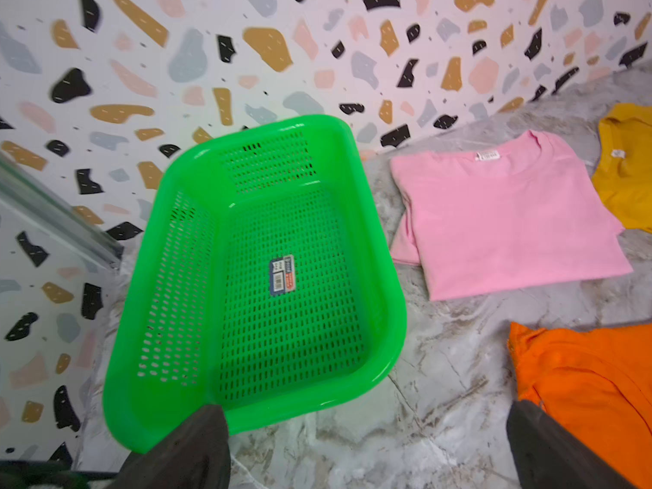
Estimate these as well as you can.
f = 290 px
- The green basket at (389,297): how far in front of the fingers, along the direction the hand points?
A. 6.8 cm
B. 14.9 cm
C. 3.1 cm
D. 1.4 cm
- B
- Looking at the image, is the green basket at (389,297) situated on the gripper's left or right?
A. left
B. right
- B
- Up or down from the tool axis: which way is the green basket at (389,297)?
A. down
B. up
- A
